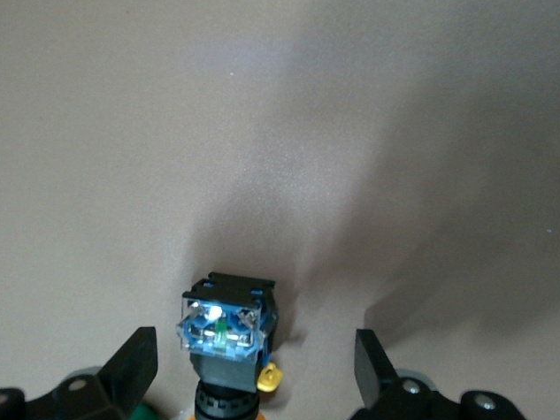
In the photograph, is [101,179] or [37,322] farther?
[37,322]

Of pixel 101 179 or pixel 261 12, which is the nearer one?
pixel 261 12

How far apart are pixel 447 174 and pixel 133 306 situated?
0.162m

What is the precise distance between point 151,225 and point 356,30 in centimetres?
12.4

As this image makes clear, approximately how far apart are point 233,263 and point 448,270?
93 mm

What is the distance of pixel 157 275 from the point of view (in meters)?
0.170

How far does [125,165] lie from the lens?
163 mm

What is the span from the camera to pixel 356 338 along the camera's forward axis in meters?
0.143

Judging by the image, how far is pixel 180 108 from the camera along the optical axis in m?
0.152

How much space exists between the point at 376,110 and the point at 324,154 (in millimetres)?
27

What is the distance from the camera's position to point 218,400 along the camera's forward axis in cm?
13.9

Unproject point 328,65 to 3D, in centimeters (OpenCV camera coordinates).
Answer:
(1.9, -5.7, 13.5)

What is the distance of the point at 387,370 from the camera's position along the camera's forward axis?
0.377 ft

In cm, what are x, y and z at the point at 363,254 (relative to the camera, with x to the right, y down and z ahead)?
(3.5, 1.9, 14.5)

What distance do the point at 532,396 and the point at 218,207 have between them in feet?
0.509

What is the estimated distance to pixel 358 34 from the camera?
0.427 ft

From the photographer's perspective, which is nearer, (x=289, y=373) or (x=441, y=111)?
(x=441, y=111)

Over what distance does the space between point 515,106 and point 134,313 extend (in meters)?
0.194

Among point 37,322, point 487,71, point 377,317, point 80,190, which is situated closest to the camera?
point 487,71

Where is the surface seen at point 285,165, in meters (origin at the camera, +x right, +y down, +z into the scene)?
(0.002, -0.019, 0.146)

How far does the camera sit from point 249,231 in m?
0.155

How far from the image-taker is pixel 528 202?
12.8 cm

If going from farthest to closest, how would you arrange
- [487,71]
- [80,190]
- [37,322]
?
[37,322] → [80,190] → [487,71]
